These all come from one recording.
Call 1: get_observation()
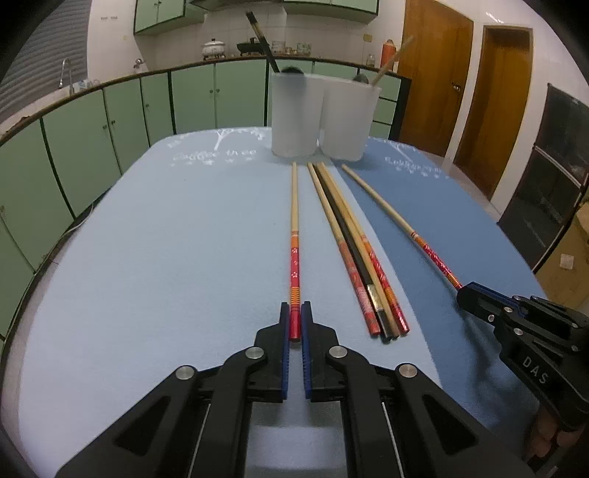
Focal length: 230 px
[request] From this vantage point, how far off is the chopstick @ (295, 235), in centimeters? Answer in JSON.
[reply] {"value_cm": 17.7}
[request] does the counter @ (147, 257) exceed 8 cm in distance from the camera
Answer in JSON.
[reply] {"value": true}
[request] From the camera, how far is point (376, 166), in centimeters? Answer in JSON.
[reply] {"value_cm": 31.0}
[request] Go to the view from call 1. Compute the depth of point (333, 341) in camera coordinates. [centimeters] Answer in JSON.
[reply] {"value_cm": 8.9}
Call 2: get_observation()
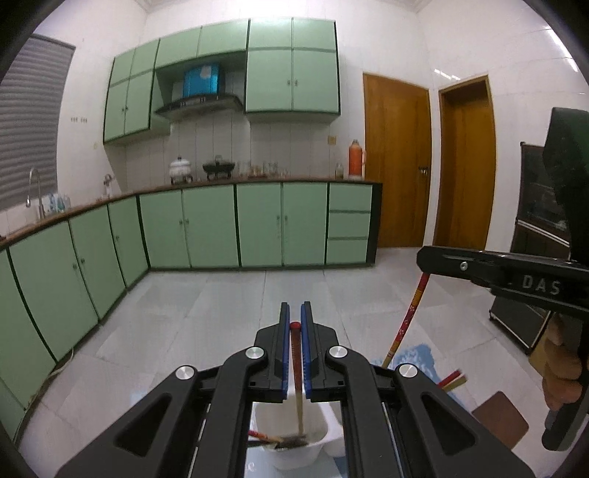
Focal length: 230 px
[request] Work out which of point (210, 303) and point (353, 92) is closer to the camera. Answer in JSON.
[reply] {"value": "point (210, 303)"}
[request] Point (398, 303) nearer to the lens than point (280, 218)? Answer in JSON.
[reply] {"value": true}
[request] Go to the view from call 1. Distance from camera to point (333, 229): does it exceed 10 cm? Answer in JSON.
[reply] {"value": true}
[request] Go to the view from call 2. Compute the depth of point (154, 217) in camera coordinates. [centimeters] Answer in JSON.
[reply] {"value_cm": 169.8}
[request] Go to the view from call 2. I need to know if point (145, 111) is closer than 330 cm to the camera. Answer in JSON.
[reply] {"value": true}
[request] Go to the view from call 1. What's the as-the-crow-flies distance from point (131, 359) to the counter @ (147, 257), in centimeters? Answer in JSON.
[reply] {"value_cm": 8.5}
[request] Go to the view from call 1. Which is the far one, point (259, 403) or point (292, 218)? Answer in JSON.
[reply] {"value": "point (292, 218)"}
